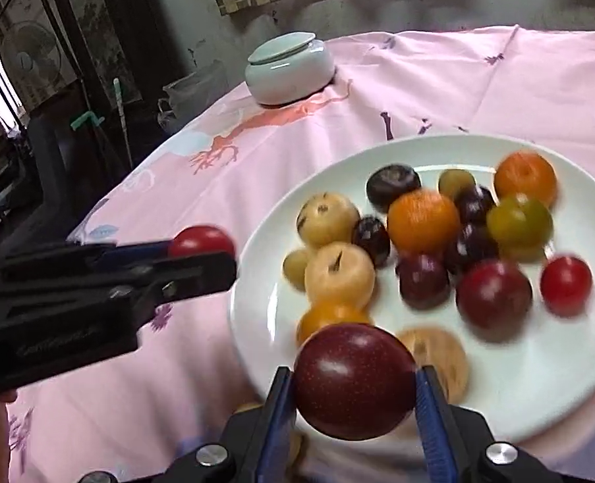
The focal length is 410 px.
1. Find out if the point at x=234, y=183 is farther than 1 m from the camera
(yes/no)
no
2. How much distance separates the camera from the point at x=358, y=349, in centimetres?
11.6 cm
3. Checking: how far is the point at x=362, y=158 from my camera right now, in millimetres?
330 mm
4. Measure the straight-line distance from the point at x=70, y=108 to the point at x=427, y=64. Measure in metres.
1.903 m
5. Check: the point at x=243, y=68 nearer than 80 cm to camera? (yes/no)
no
